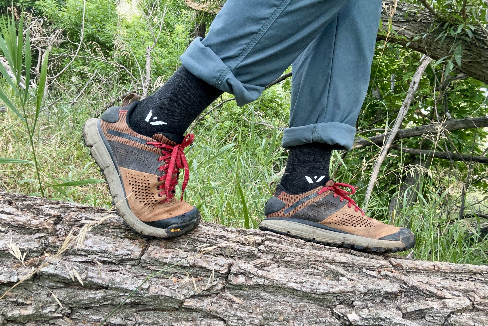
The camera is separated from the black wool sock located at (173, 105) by 75 cm.
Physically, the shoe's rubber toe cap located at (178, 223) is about 10 cm in length.
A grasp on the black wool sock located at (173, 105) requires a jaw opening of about 8 cm.
